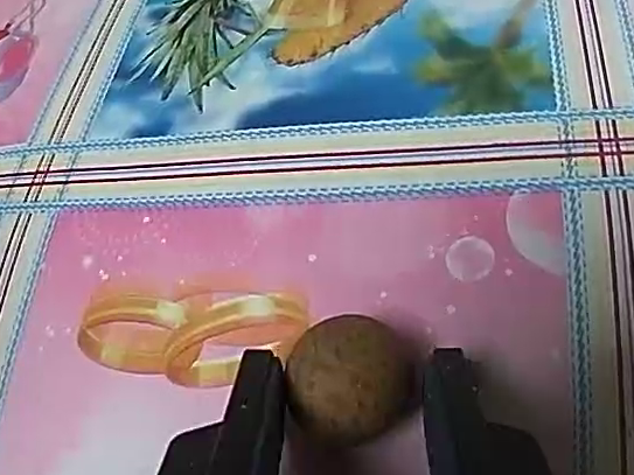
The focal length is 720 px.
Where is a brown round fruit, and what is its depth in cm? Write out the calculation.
Position in the image: (350, 367)
Edge pixels: (349, 315), (349, 446)
Size in pixels = 446 - 315 = 131 px
True size ≈ 2.3 cm
Depth = focal length · true size / size in pixels = 720 · 2.3 / 131 = 12.6 cm
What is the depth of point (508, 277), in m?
0.133
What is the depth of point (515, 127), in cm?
15.3
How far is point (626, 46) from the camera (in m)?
0.160
